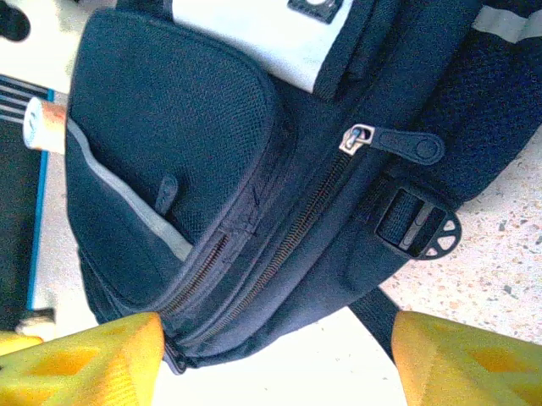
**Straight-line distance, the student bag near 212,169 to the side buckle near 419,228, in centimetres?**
About 10 centimetres, straight-line.

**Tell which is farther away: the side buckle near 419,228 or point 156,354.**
The more distant is the side buckle near 419,228.

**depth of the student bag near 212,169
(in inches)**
Somewhere near 6 inches.

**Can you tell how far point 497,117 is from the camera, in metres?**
0.14 metres or so.

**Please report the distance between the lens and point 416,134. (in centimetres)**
The depth is 14 centimetres.

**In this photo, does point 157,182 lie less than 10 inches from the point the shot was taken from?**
Yes

